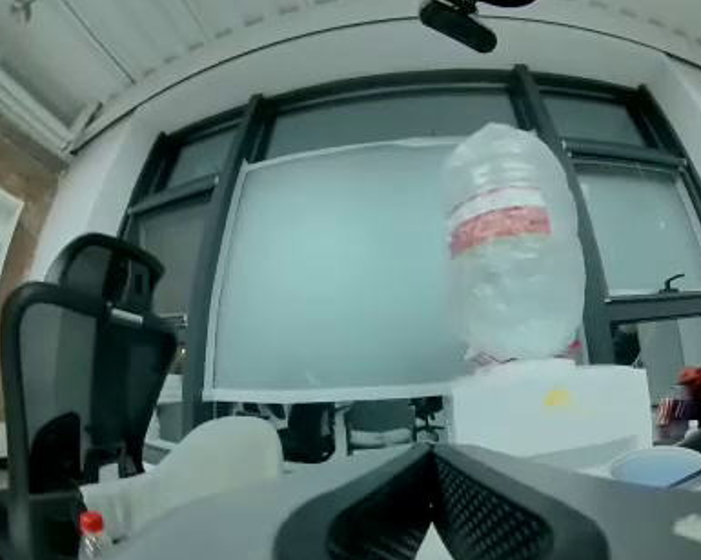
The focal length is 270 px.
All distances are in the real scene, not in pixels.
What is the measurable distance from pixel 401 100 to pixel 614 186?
1.334 meters

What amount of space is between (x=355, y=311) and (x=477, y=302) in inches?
29.47

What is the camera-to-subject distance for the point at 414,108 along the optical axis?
153.5 cm

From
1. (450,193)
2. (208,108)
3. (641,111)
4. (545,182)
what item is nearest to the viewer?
(545,182)

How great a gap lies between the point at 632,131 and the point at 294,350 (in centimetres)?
239.3

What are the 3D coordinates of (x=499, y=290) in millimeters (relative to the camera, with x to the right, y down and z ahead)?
(226, 12, 377)

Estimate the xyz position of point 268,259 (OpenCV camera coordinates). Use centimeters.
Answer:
(-38.3, -9.9, 131.7)

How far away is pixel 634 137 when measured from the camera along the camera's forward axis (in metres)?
1.080

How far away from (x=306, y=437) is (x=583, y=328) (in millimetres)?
1204

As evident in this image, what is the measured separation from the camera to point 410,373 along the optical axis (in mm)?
974

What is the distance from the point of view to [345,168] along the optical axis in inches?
54.31

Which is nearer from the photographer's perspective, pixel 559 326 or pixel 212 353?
pixel 559 326

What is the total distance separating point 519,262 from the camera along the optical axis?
37.4 centimetres

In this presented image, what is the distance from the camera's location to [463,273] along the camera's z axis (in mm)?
437

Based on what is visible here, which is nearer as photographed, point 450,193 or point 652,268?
point 450,193

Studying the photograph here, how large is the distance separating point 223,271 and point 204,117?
1.339 meters

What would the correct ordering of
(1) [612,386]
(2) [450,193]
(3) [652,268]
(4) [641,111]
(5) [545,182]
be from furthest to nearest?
(4) [641,111] → (3) [652,268] → (2) [450,193] → (5) [545,182] → (1) [612,386]

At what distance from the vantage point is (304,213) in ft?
4.416

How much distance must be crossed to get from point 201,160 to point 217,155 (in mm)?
153

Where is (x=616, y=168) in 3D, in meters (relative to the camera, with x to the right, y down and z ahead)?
(1.309, -0.644, 0.958)

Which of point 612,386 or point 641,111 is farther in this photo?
point 641,111

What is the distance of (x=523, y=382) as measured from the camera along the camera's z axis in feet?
0.924

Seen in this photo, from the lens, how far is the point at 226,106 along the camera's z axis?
180.5cm
